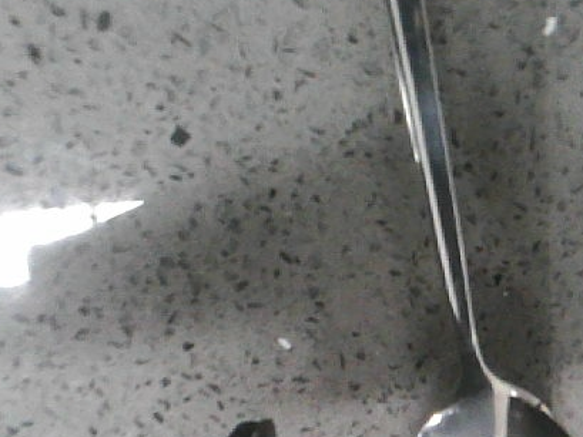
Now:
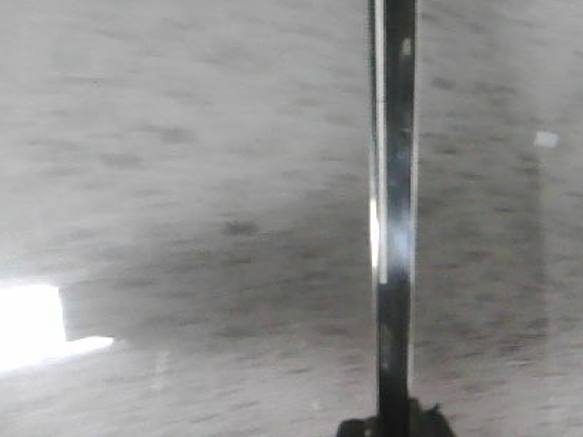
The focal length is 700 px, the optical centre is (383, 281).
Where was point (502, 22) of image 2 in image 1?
out of view
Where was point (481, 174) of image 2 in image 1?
[466, 65]
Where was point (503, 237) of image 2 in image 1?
[493, 143]
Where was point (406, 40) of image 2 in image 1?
moved
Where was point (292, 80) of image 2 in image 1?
out of view
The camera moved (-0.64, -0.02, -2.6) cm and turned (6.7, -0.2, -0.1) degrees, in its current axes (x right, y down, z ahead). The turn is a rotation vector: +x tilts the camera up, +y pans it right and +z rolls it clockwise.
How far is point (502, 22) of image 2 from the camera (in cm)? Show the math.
Same point in image 1: out of view, so can't triangulate
Depth ≈ 15.6 cm
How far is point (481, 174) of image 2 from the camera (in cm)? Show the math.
Same point in image 1: (466, 65)
Lens distortion: small
Without the rotation = (466, 65) rotated by (-6.7, 0.2, 0.1) degrees = (466, 152)
Parallax in y = 152 − 174 = -22 px
Pixels from centre = 152 − 281 = -129 px
Depth = (focal length × move down − pixels from centre × move ahead) ÷ parallax = (700 × (-0.02) − (-129) × (-2.6)) ÷ (-22) = (-14 − 335.4) ÷ (-22) = -349.4 ÷ (-22) = 15.9 cm
